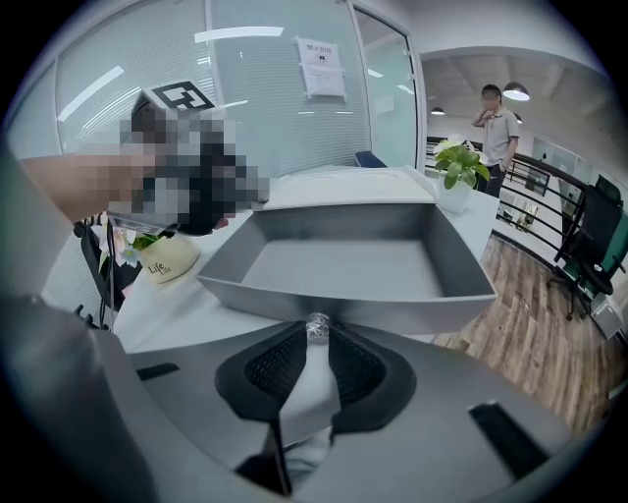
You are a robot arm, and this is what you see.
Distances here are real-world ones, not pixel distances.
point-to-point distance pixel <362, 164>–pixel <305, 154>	40 cm
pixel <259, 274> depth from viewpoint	19 cm
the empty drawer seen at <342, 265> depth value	18 cm
